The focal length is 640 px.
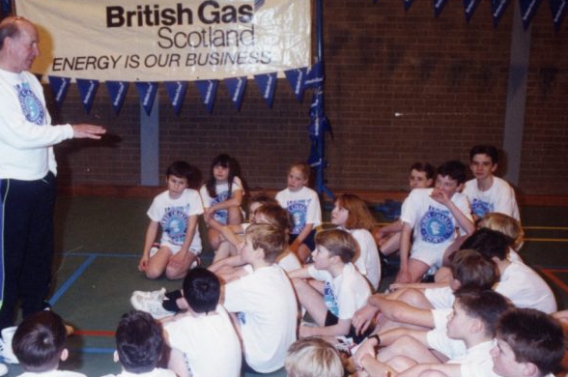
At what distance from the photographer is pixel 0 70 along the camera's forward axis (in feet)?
11.4

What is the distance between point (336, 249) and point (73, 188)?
651cm

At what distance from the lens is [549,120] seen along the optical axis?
9.37m

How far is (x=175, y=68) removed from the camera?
800cm

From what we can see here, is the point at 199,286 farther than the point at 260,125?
No

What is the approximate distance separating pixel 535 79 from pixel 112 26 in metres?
5.86

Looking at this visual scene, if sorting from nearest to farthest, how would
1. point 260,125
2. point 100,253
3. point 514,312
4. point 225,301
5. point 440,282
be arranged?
point 514,312 → point 225,301 → point 440,282 → point 100,253 → point 260,125

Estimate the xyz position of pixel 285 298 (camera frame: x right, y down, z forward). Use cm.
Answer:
(1, 60, 346)

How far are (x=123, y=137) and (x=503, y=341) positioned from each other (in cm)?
782

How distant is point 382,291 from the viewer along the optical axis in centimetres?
526

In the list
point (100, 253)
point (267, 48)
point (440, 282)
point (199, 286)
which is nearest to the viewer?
point (199, 286)

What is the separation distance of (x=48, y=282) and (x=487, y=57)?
23.8 ft

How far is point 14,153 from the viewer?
3.49 m

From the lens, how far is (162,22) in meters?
7.84

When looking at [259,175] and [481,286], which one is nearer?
[481,286]

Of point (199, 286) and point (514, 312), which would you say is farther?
point (199, 286)

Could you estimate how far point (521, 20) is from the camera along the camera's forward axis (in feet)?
29.8

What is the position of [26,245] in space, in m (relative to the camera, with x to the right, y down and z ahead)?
(-1.54, 0.34, 3.70)

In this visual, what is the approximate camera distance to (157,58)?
7.96 meters

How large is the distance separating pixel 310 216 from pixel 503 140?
4.87m

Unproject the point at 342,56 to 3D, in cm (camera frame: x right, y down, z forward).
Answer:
(82, -188, 916)

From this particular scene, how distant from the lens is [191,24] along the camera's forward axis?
25.8ft

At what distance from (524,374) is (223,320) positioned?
1356 mm
